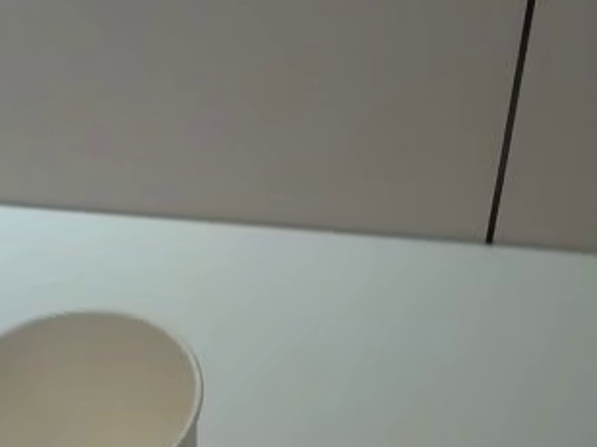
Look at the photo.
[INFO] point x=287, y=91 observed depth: 0.458 m
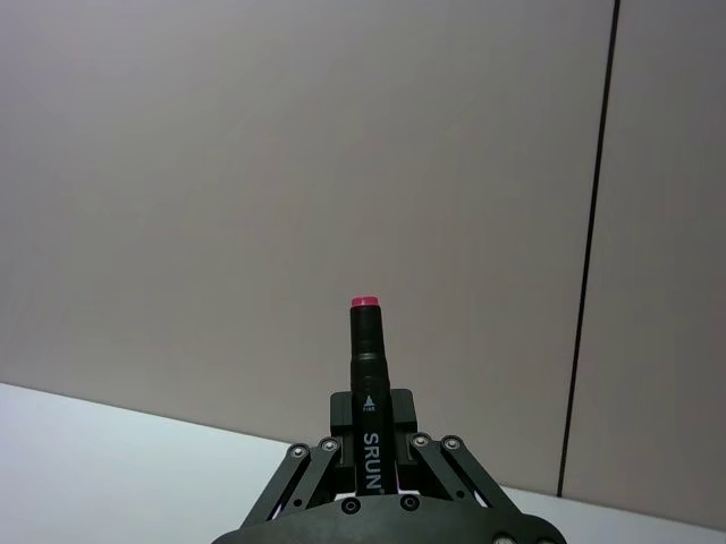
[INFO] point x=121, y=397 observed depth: 0.612 m
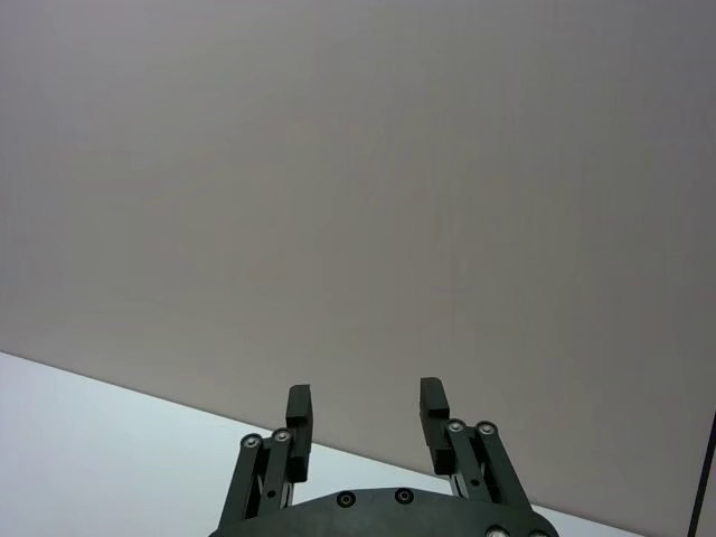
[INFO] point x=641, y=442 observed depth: 0.327 m
